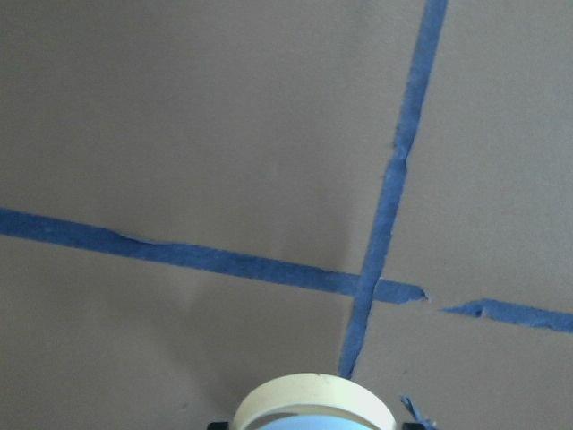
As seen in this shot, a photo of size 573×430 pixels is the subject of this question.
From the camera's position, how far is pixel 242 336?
185 mm

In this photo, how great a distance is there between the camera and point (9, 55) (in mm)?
164

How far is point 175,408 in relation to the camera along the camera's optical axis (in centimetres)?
18.6

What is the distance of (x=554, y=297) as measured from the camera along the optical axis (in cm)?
20.3

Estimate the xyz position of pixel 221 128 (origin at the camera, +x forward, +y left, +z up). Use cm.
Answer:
(17.7, 2.8, 3.8)

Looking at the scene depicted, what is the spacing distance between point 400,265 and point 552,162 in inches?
3.49

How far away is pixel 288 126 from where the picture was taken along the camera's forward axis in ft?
0.59

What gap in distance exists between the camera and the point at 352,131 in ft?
0.60

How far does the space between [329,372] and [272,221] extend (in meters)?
0.07

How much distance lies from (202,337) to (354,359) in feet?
0.23

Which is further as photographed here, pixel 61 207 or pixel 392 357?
pixel 392 357

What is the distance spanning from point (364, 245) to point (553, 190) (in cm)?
9.6

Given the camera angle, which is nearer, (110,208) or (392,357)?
(110,208)

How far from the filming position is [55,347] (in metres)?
0.18

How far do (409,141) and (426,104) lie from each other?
0.02 m

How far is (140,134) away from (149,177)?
0.02 meters

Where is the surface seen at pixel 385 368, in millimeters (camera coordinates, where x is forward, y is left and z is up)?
(194, -46, -71)

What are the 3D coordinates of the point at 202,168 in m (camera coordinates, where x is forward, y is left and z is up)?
(0.177, 0.036, 0.021)

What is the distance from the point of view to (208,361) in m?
0.18

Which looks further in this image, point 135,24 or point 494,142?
point 494,142

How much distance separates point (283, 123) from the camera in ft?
0.59
